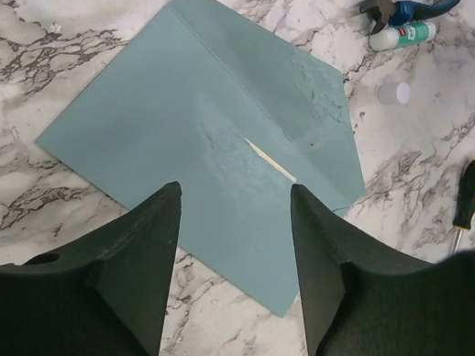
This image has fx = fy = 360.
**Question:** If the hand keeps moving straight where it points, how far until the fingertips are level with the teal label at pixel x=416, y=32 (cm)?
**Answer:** 21.0 centimetres

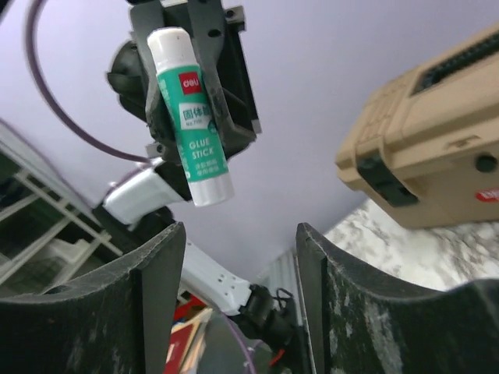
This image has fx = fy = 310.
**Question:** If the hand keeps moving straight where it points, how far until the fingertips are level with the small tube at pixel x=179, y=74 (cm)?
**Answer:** 3.3 centimetres

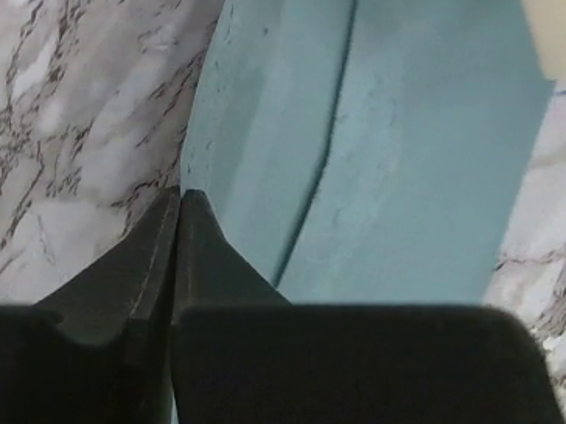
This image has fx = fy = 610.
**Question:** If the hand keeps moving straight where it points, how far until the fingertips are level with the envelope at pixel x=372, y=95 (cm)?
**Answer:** 5.6 centimetres

